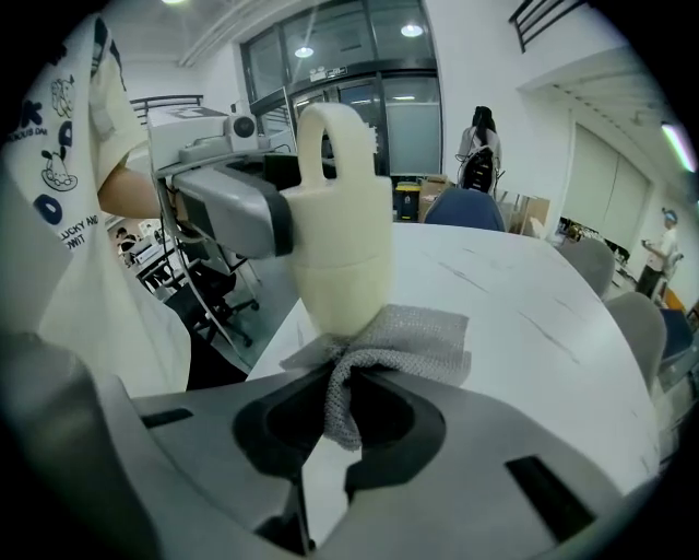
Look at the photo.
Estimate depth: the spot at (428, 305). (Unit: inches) The depth is 9.3 in.
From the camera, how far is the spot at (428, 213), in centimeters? 78.2 cm from the camera.
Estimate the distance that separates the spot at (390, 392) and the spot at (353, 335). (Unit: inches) Just about 1.9 in.
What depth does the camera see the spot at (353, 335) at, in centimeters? Maybe 10.7 cm.
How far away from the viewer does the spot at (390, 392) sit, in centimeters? It's about 6.5 cm away.
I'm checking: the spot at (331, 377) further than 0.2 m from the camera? no
